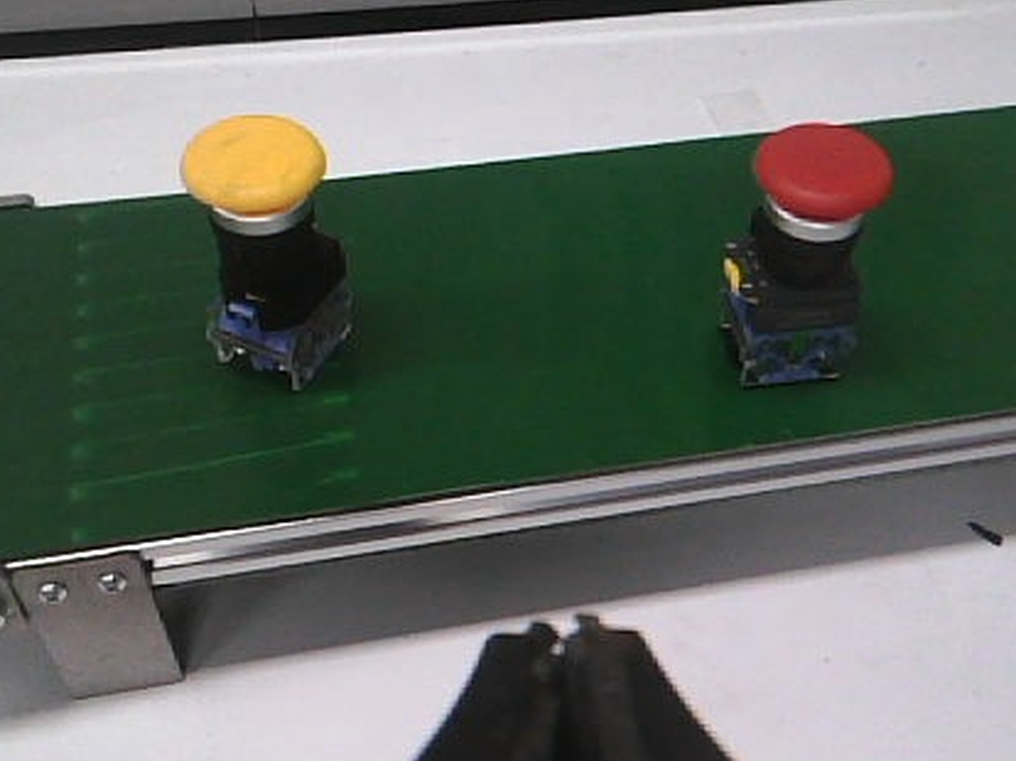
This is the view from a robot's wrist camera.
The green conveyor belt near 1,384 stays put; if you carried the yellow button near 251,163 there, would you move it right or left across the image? left
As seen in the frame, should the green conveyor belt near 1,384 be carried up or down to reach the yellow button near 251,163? up
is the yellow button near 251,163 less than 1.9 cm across nope
